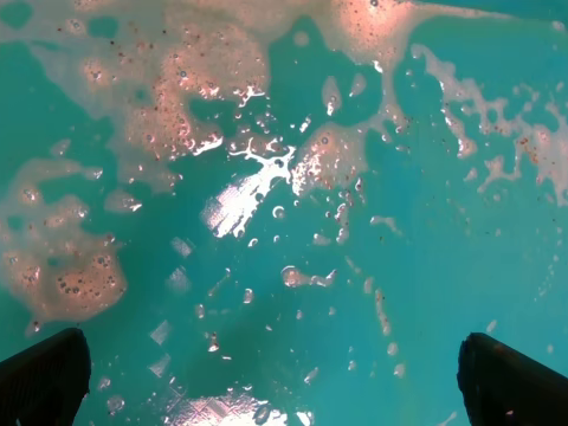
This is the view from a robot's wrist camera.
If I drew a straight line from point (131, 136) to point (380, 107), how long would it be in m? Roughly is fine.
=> 0.14 metres.
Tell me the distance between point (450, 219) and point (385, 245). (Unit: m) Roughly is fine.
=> 0.05 metres.
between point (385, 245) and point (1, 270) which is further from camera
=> Point (385, 245).
